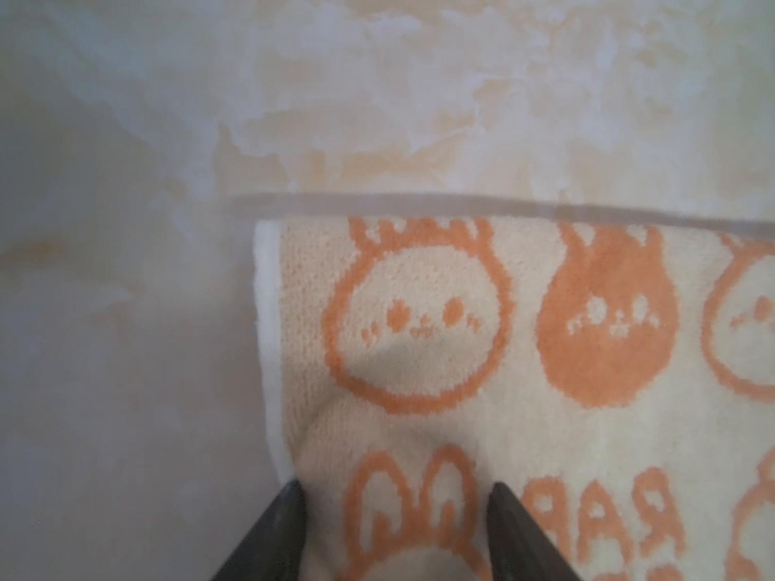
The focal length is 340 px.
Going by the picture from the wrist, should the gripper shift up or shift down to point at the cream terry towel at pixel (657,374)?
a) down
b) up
b
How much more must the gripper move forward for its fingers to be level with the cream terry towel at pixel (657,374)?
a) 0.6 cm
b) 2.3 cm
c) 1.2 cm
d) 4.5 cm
b
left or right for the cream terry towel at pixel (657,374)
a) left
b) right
b
